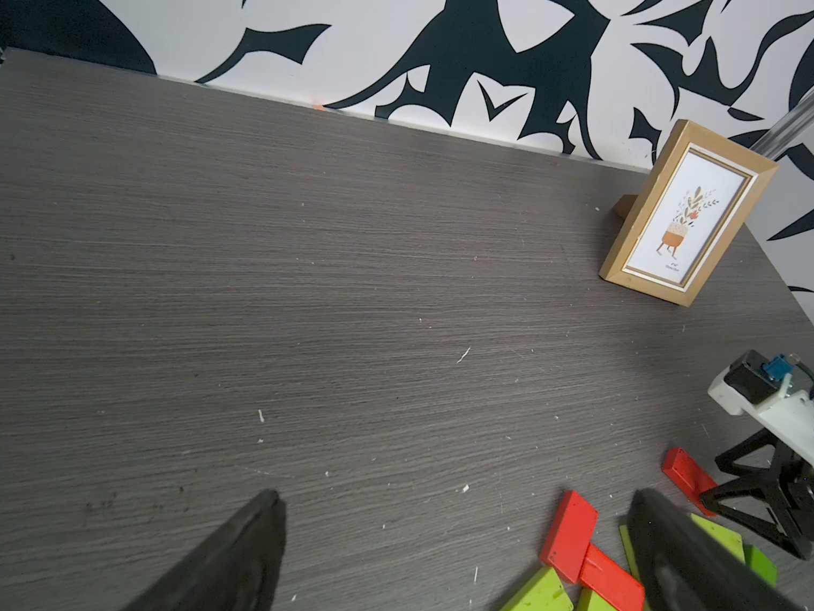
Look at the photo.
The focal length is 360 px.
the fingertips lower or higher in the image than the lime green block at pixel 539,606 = higher
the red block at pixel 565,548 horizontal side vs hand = right
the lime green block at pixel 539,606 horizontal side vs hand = right
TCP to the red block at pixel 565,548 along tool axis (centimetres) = 11.9
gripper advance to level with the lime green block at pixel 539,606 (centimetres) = 8.4
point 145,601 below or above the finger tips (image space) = below
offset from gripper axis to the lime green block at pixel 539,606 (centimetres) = right: 6.7, down: 22.2
